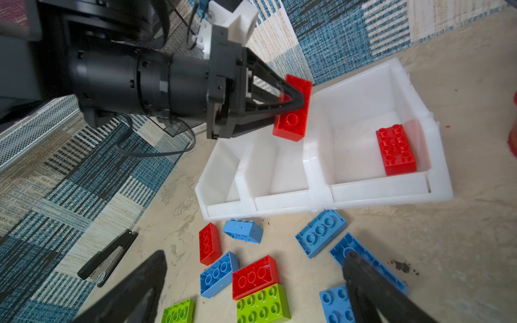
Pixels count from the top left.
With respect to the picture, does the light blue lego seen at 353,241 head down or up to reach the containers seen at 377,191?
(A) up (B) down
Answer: A
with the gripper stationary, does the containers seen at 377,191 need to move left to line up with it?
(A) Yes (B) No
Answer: A
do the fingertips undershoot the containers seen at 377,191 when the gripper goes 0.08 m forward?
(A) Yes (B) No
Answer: A
